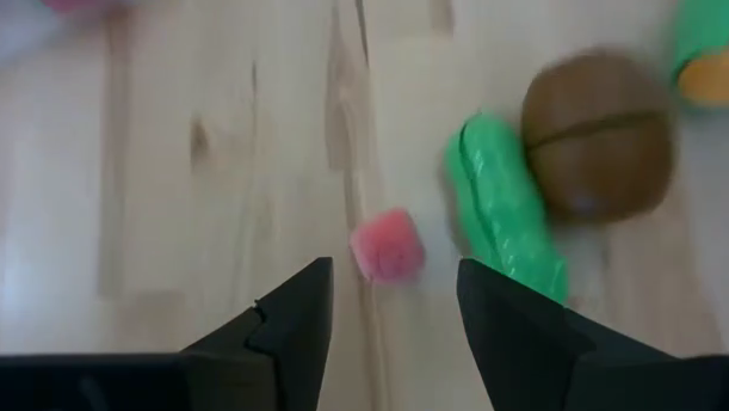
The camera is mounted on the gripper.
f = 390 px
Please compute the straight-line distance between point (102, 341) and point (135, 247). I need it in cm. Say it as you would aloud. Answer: four centimetres
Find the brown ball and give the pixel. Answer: (597, 149)
